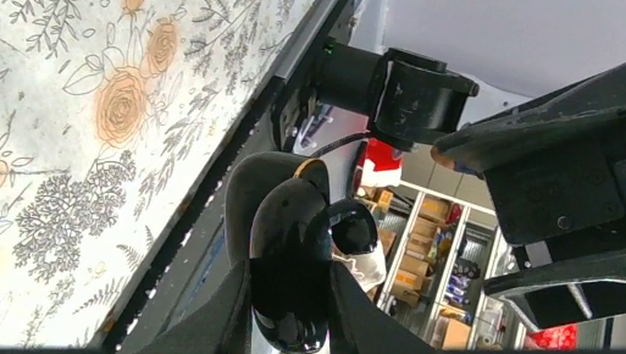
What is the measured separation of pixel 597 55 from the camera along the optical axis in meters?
0.765

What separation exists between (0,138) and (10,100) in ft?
0.049

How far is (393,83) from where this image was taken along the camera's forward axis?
0.496 metres

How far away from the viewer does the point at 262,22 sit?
398 mm

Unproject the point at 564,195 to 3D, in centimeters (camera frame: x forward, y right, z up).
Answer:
(23.1, 11.0, -0.8)

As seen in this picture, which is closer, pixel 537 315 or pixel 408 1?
pixel 537 315

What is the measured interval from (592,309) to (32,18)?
249mm

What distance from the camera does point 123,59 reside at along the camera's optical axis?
0.831 ft

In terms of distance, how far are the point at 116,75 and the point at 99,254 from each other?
0.099 m

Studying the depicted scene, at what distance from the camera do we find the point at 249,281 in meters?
0.125

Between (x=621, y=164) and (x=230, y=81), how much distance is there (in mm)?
252

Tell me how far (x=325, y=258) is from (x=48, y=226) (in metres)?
0.157

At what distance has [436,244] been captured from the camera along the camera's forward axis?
13.823 feet

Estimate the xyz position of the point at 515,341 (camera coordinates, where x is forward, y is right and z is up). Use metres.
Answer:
(3.821, 1.489, -1.208)

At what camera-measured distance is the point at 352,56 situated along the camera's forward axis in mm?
524

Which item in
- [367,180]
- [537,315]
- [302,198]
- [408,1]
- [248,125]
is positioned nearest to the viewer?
[302,198]

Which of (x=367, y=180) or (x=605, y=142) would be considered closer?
(x=605, y=142)

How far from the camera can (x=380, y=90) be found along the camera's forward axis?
0.512 metres

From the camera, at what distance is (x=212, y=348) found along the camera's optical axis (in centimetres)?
8.2

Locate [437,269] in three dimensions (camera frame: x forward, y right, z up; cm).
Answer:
(412.6, 97.9, -72.8)

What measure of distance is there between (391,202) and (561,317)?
4.239 meters

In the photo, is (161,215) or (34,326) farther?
(161,215)

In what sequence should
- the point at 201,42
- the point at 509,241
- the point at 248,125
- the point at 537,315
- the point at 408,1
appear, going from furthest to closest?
the point at 408,1, the point at 248,125, the point at 201,42, the point at 509,241, the point at 537,315
